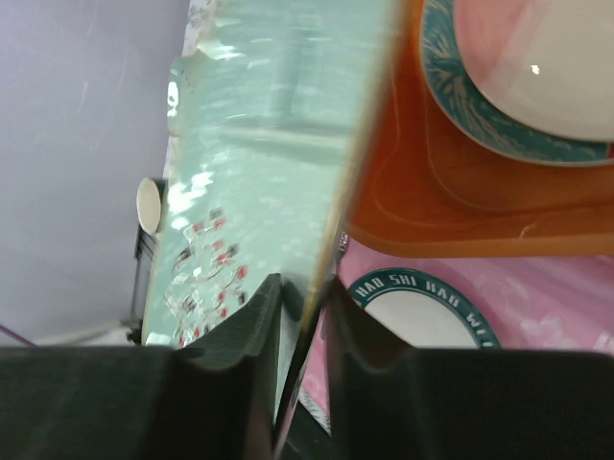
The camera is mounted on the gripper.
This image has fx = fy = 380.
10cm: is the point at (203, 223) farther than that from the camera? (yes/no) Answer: yes
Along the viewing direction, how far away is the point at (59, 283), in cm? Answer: 79.3
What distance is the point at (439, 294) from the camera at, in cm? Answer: 35.3
